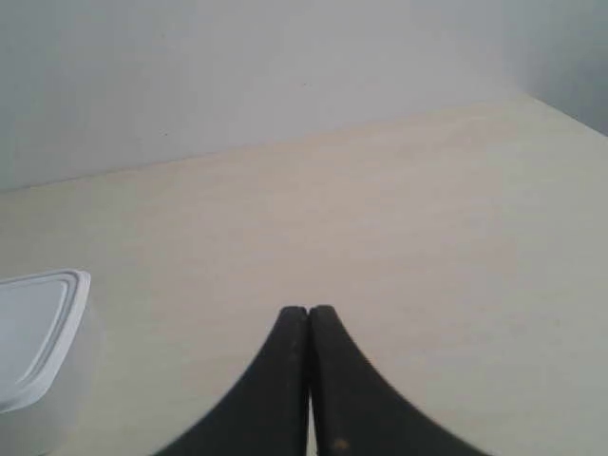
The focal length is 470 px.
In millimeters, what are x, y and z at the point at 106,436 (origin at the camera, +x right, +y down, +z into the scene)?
(-131, 152, 317)

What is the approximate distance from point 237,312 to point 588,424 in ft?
0.844

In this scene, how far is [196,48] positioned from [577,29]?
52.4cm

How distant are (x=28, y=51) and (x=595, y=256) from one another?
66.1 cm

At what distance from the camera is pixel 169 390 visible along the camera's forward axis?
1.119 ft

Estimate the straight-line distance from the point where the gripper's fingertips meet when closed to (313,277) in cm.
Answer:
30.3

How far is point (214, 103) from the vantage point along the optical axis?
2.128ft

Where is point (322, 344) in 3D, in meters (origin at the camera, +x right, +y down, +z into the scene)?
(0.004, 0.027, 0.095)

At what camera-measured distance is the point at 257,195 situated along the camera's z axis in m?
0.566

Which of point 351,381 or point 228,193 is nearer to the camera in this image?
point 351,381

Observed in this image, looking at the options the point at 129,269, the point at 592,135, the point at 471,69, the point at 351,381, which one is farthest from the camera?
the point at 471,69

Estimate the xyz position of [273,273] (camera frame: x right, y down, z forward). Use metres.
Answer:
(-0.028, 0.059, 0.436)

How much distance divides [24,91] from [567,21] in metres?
0.735

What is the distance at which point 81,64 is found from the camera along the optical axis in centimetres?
60.4

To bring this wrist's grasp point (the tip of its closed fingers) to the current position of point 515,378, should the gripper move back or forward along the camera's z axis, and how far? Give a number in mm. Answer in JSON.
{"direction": "forward", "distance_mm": 190}

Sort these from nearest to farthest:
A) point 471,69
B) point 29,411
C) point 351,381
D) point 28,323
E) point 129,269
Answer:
point 351,381 < point 29,411 < point 28,323 < point 129,269 < point 471,69

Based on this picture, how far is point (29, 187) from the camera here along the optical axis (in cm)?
67.8

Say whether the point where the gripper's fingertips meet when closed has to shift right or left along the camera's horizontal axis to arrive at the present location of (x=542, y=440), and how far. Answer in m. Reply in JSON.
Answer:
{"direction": "right", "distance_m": 0.137}

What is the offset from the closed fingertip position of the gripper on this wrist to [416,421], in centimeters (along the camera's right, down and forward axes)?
(1.5, -0.3, -5.1)

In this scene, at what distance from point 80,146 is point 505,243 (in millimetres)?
561

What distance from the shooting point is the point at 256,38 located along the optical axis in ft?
1.993

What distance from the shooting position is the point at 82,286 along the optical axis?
0.365m

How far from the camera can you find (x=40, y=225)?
57.8 cm

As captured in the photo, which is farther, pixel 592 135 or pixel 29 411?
pixel 592 135

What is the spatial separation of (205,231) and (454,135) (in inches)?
13.98

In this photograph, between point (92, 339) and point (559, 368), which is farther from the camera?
point (92, 339)

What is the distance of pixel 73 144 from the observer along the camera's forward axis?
25.96 inches
